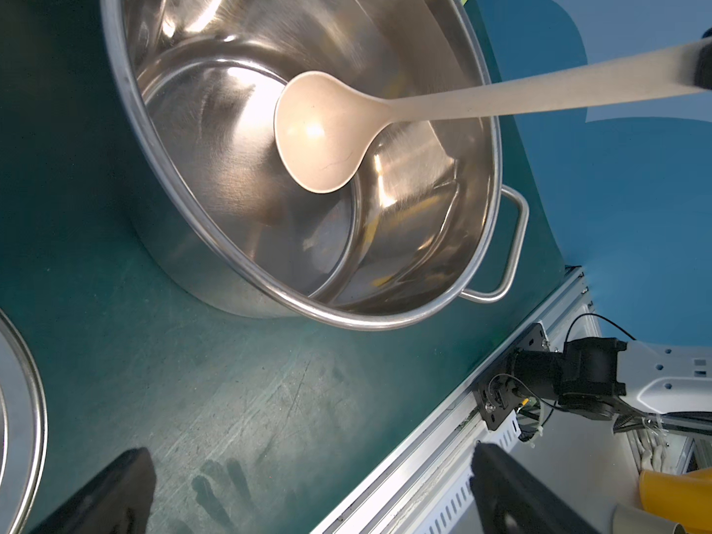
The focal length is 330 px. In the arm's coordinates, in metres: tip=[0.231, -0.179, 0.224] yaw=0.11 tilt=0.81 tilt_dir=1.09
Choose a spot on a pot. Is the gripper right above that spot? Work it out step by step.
Pot: pixel (222, 17)
Where the gripper would land: (184, 361)
Error right in the image: about 0.003 m
Error up in the image: about 0.264 m
Image right, in the arm's axes = (cos(yaw), sin(yaw)) = (cos(0.11), sin(0.11)) = (0.994, 0.110)
Image up, in the arm's axes = (-sin(yaw), cos(yaw)) = (-0.110, 0.994)
Move = error right * image right + error up * image up = 0.003 * (0.994, 0.110) + 0.264 * (-0.110, 0.994) = (-0.026, 0.263) m
New position = tip + move = (0.231, -0.179) + (-0.026, 0.263) = (0.205, 0.084) m
Length of the move = sqrt((-0.026)^2 + 0.263^2) = 0.264 m
Lined up (within 0.02 m)? 0.264 >= 0.02, so no
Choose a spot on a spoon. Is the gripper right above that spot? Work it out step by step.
Spoon: pixel (330, 120)
Where the gripper would land: (184, 361)
Error right in the image: about 0.084 m
Error up in the image: about 0.181 m
Image right, in the arm's axes = (cos(yaw), sin(yaw)) = (cos(0.11), sin(0.11)) = (0.994, 0.110)
Image up, in the arm's axes = (-sin(yaw), cos(yaw)) = (-0.110, 0.994)
Move = error right * image right + error up * image up = 0.084 * (0.994, 0.110) + 0.181 * (-0.110, 0.994) = (0.064, 0.189) m
New position = tip + move = (0.231, -0.179) + (0.064, 0.189) = (0.295, 0.010) m
Length of the move = sqrt(0.064^2 + 0.189^2) = 0.200 m
Lined up (within 0.02 m)? 0.200 >= 0.02, so no
